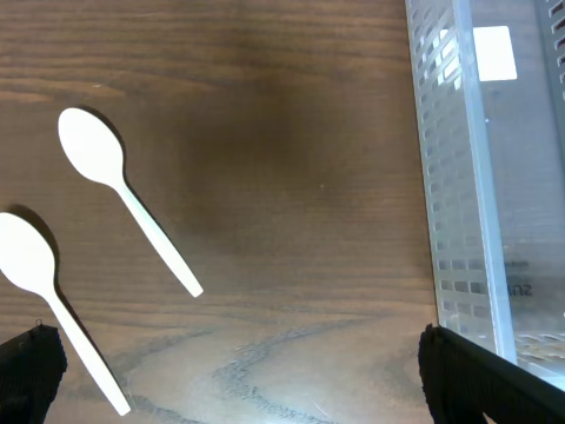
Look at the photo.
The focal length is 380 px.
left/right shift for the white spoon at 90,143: left 11.2 centimeters
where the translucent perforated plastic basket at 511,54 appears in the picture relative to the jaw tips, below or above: above
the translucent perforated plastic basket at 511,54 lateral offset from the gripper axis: right 21.5 centimeters
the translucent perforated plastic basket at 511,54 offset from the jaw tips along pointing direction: 25.1 centimeters
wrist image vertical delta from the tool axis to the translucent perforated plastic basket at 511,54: up 5.3 centimeters
